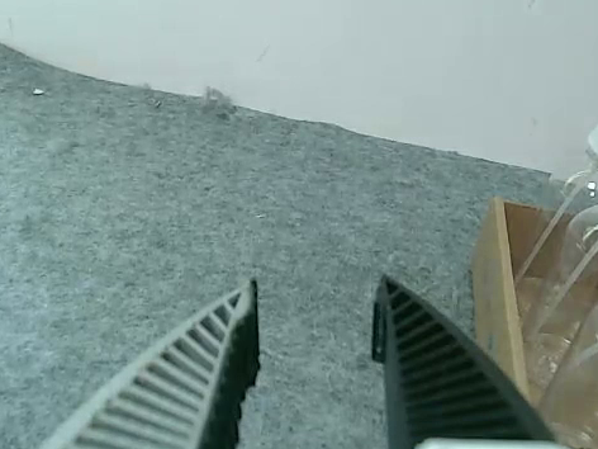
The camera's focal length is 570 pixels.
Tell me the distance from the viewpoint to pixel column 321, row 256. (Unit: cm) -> 43.1 cm.
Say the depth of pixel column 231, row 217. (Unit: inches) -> 17.6 in.
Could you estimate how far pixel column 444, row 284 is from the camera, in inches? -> 16.9 in.
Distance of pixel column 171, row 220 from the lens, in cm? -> 43.5 cm.
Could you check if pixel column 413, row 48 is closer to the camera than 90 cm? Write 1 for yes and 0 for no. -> 1
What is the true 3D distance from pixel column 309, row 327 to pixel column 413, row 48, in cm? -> 30.0 cm.
